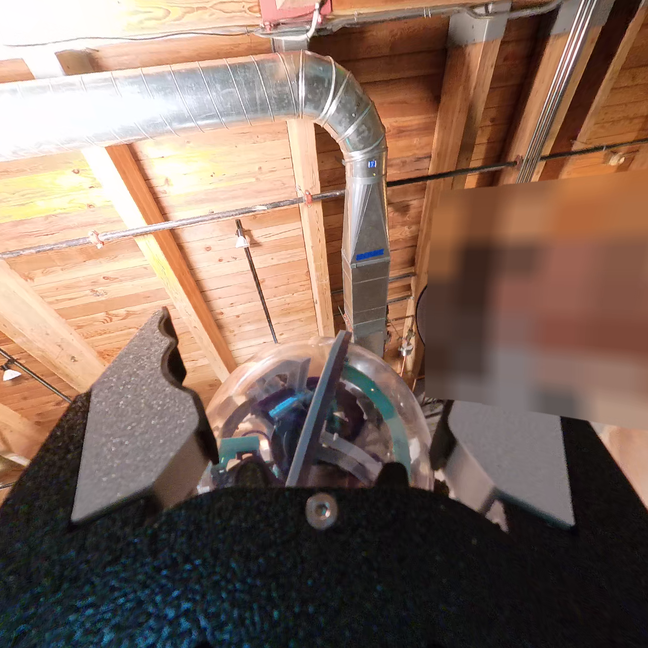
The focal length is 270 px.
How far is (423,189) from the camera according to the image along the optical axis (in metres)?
2.650

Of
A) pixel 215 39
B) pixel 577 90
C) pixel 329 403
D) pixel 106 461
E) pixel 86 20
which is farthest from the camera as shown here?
pixel 577 90

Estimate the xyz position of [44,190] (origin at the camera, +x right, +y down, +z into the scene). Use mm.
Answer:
(-1991, -949, 1938)

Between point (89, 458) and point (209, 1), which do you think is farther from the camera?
point (209, 1)

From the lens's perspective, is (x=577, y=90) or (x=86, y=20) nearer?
(x=86, y=20)

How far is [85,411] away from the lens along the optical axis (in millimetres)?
73

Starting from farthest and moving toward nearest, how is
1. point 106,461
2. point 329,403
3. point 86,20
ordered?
1. point 86,20
2. point 329,403
3. point 106,461

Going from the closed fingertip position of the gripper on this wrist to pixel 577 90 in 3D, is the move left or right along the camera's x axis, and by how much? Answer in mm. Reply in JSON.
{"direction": "right", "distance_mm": 2175}

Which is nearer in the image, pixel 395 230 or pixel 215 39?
pixel 215 39

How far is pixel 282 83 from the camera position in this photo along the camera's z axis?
126.9cm

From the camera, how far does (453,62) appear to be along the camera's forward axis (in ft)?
6.441

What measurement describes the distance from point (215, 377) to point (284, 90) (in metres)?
3.182

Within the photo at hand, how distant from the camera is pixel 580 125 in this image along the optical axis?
240.5 cm

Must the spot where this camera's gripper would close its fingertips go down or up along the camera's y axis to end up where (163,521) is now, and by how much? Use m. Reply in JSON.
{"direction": "down", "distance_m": 0.050}

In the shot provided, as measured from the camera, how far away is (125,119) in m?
1.233

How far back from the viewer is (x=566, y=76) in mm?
1737

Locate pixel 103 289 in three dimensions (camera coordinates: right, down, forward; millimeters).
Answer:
(-2016, -316, 2485)

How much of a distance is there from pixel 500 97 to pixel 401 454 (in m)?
3.259

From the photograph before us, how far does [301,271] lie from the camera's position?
2.862m

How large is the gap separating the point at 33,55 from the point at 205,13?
2.747ft

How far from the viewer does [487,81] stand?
72.50 inches

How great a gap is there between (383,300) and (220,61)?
175.6 cm

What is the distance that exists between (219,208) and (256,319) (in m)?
1.255

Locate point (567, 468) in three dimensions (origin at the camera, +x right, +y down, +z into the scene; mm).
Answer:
(54, 32, 61)

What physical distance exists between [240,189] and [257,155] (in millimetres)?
290

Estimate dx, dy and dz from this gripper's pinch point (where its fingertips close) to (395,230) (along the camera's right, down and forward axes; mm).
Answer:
(752, -971, 2697)

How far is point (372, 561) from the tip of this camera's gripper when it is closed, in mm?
121
